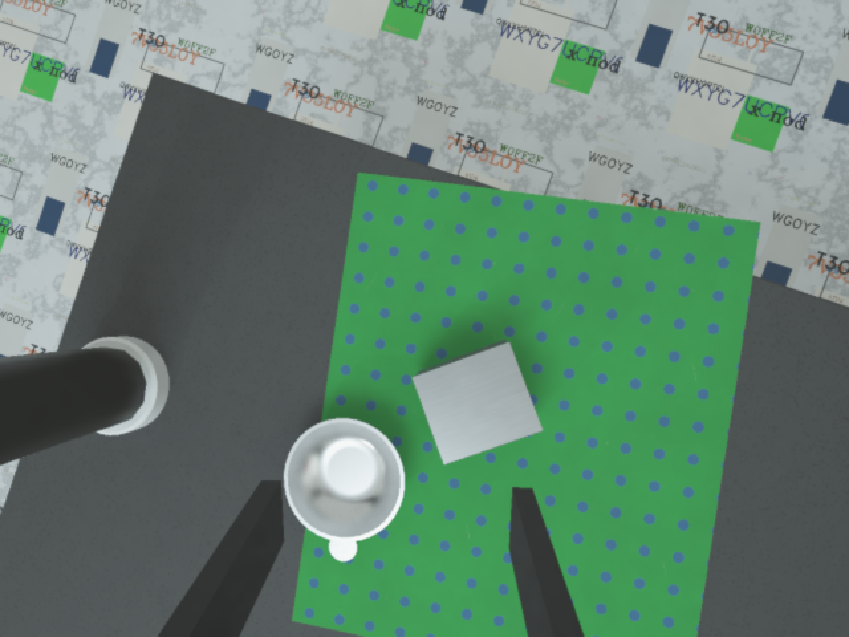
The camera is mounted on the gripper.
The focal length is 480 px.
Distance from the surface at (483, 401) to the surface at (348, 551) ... 196 mm
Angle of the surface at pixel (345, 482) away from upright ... 90°
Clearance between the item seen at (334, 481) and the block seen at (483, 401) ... 37 mm
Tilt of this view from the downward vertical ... 5°
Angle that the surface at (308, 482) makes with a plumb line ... 45°
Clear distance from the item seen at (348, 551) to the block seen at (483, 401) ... 119 mm
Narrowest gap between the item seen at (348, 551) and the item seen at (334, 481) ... 19 mm
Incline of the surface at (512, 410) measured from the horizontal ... 0°
